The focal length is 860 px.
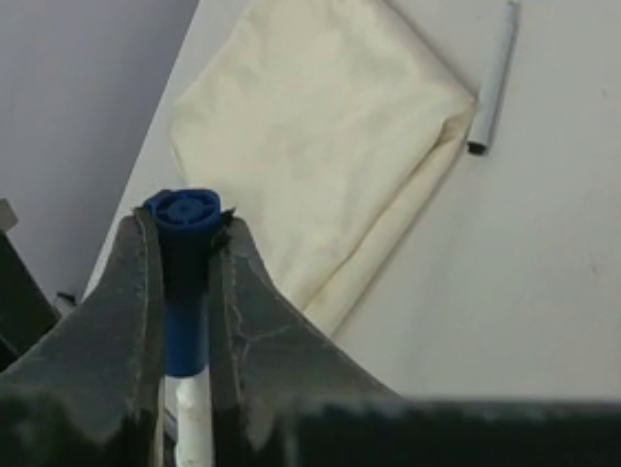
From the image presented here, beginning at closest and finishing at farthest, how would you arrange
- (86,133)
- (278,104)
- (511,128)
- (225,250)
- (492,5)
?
(225,250) → (511,128) → (492,5) → (278,104) → (86,133)

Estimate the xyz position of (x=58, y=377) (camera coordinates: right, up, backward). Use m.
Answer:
(-0.024, -0.013, -0.080)

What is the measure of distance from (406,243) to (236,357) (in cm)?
38.8

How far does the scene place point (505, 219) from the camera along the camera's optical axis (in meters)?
0.427

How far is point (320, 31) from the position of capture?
555 millimetres

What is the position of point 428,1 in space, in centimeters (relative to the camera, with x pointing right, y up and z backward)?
(6.9, 13.8, -50.9)

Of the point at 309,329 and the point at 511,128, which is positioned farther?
the point at 511,128

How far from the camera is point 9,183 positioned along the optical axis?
2.465 ft

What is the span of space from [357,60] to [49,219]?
385 millimetres

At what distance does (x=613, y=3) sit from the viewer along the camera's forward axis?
16.14 inches

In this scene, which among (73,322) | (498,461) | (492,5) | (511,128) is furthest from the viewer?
(492,5)

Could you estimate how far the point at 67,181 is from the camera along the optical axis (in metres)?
0.780

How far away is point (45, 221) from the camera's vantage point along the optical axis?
78.0cm

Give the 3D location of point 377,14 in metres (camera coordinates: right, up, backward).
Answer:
(0.041, 0.134, -0.521)

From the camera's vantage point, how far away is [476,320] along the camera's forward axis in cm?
42.4

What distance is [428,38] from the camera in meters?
0.500

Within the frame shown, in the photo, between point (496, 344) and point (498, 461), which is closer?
point (498, 461)

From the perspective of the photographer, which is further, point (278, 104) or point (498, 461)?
point (278, 104)

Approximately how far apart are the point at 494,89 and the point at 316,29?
15.6cm

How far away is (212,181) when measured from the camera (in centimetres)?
60.0

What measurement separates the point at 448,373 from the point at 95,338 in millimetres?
354

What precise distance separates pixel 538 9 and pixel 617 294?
0.154 m

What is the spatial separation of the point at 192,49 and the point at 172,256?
61.7 centimetres
